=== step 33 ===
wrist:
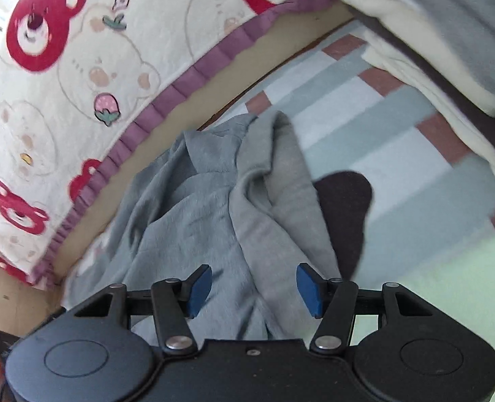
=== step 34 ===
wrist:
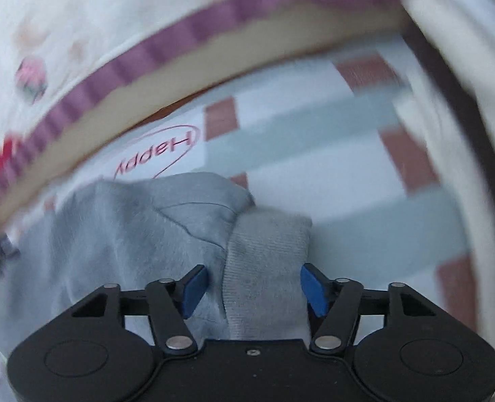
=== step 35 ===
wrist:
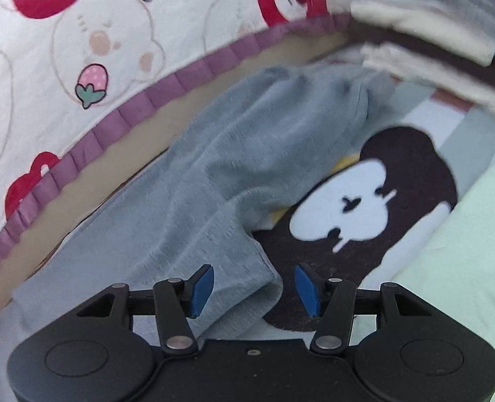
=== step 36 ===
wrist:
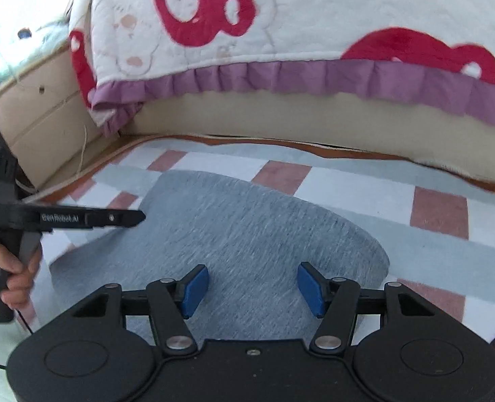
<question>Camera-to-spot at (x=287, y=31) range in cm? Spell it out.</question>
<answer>Twenty-six centimetres</answer>
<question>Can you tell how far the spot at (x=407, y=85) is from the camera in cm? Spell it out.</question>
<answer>Twenty-two centimetres</answer>
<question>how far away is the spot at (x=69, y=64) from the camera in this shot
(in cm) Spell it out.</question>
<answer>Fifty-two centimetres</answer>
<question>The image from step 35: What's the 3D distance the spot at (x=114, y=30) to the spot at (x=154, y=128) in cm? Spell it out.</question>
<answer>Twenty centimetres</answer>
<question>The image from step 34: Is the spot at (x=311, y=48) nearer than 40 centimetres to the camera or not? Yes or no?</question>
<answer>Yes</answer>
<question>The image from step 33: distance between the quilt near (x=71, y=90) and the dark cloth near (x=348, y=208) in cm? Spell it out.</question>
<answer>Fifty-five centimetres</answer>
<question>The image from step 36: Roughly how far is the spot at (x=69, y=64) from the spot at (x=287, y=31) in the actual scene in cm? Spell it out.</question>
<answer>Sixty-seven centimetres</answer>
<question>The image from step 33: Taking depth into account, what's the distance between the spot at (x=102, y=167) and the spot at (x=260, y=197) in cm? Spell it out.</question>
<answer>Forty-seven centimetres</answer>
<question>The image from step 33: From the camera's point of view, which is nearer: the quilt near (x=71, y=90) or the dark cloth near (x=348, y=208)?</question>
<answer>The dark cloth</answer>
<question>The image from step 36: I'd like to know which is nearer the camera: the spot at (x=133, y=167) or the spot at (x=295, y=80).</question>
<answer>The spot at (x=295, y=80)</answer>
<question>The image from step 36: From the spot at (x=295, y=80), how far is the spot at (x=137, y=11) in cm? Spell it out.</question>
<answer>Thirty-five centimetres</answer>
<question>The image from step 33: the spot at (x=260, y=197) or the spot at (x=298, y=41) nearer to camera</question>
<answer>The spot at (x=260, y=197)</answer>
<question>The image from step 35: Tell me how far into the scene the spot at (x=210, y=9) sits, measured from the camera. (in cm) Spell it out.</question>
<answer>Thirty-four centimetres</answer>
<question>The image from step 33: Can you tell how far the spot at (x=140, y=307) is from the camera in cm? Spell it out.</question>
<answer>Eight centimetres</answer>
